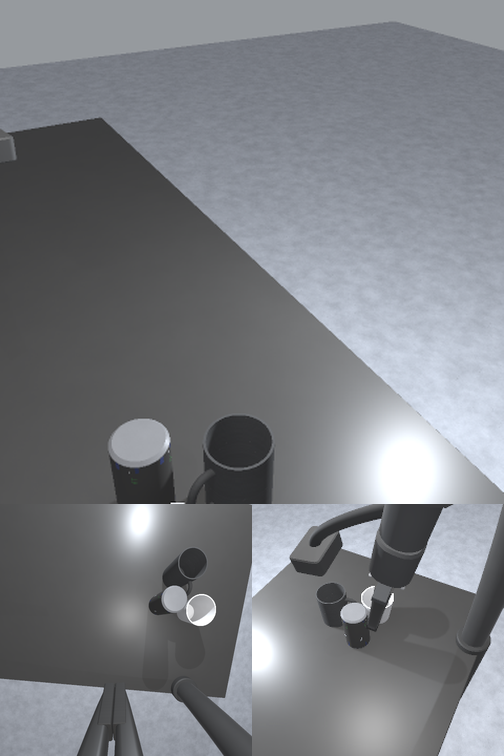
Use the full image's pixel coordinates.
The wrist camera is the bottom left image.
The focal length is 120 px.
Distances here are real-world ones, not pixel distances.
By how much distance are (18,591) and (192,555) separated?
0.522 m

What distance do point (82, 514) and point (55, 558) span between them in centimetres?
15.7

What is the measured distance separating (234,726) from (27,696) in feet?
4.361

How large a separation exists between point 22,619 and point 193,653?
1.914ft

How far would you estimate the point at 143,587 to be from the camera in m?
0.407

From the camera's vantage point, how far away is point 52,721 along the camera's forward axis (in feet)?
3.401

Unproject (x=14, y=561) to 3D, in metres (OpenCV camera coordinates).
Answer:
(-0.335, -0.205, 0.367)

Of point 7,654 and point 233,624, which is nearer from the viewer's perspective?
point 7,654

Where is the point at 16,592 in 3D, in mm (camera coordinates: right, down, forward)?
(-337, -115, 373)

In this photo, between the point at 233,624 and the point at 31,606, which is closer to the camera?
the point at 31,606

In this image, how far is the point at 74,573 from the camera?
1.260 feet

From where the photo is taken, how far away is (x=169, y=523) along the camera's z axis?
0.399 metres

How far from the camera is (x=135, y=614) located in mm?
411

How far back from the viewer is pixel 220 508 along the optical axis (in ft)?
1.345

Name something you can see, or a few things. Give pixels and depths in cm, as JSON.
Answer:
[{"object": "can", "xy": [168, 601], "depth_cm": 29.3}, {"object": "mug", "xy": [188, 566], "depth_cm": 38.0}, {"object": "cup", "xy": [198, 610], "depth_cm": 40.6}]

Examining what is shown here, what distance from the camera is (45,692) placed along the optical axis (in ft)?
3.324

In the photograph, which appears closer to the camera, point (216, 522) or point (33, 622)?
point (33, 622)

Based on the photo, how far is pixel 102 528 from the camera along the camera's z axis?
1.251 feet
